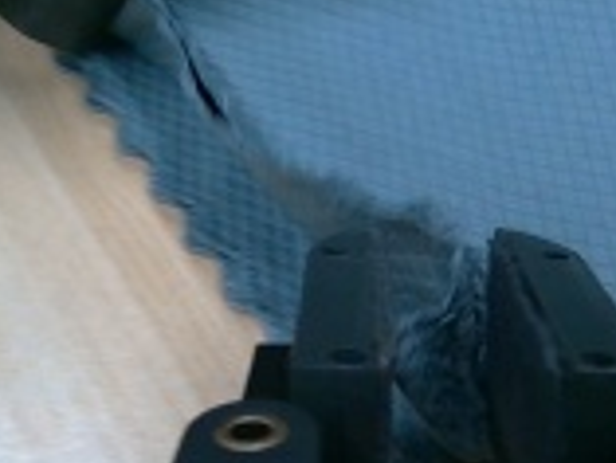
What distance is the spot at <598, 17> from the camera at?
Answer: 14.7 centimetres.
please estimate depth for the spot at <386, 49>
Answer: 15.4 centimetres.
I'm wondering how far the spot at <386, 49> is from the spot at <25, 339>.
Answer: 7.9 centimetres.
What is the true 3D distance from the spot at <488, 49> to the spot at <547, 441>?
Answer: 9.3 centimetres.
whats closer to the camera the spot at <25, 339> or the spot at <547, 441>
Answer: The spot at <547, 441>.
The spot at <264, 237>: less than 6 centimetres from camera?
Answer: Nope.
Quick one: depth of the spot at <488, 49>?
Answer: 15.0 centimetres.
